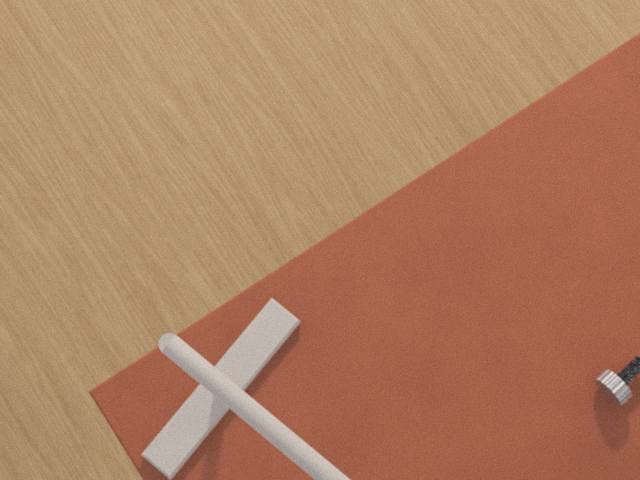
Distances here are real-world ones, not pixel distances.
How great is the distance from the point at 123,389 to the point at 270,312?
0.435 feet

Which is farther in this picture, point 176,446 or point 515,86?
point 515,86

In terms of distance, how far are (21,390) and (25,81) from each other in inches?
17.42

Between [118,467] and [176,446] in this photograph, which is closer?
[176,446]

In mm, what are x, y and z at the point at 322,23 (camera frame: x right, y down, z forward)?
(4, -316, 1607)

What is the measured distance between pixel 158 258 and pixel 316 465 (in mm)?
1022

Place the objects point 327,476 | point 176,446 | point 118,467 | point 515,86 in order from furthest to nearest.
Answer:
point 515,86 → point 118,467 → point 176,446 → point 327,476

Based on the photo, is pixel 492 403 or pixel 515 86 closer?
pixel 492 403

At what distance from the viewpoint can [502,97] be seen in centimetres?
158.6

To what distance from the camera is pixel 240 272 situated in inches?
60.35

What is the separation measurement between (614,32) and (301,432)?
96.9 centimetres

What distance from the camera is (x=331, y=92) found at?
158.6cm

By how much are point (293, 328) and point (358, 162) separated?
28.02 inches

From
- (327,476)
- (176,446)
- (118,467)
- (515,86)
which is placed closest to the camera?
(327,476)

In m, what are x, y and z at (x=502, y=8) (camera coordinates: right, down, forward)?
(0.267, -0.339, 1.613)

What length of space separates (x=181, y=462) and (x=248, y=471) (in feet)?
0.175

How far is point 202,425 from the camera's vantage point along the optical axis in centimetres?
86.4

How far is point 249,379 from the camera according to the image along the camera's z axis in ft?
2.860

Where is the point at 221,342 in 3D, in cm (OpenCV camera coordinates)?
(-7.9, 8.3, 88.9)

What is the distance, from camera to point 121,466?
58.25 inches

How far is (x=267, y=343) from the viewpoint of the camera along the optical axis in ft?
2.878

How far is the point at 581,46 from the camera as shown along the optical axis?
1.602 meters

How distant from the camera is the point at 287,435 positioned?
546 mm
